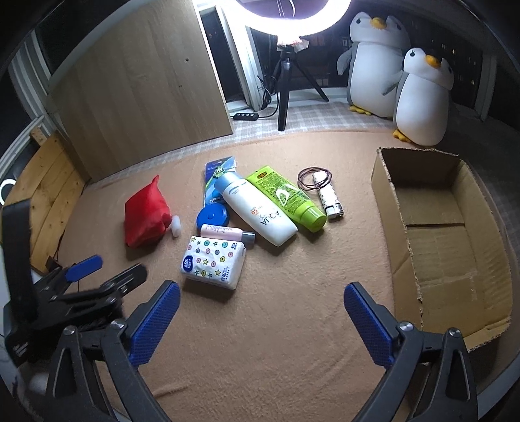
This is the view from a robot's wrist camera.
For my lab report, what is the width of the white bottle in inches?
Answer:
1.7 inches
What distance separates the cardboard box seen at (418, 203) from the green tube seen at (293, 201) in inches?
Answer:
7.6 inches
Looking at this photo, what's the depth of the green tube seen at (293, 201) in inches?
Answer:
10.5 inches
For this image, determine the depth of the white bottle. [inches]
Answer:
10.1 inches
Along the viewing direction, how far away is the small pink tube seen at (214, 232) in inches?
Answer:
10.1 inches
